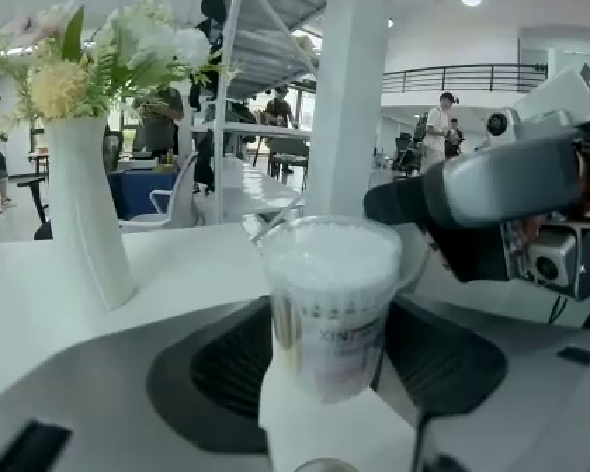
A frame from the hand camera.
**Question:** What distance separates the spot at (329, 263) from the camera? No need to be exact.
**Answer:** From the viewpoint of this photo, the spot at (329, 263) is 0.07 m away.

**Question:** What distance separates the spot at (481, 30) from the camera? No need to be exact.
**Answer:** From the viewpoint of this photo, the spot at (481, 30) is 2.41 m away.

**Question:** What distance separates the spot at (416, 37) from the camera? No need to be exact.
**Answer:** From the viewpoint of this photo, the spot at (416, 37) is 3.74 m away.

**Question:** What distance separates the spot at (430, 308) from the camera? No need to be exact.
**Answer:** From the viewpoint of this photo, the spot at (430, 308) is 0.07 m away.

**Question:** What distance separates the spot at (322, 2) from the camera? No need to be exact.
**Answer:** From the viewpoint of this photo, the spot at (322, 2) is 0.79 m away.

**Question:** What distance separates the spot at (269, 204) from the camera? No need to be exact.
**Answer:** From the viewpoint of this photo, the spot at (269, 204) is 1.17 m away.

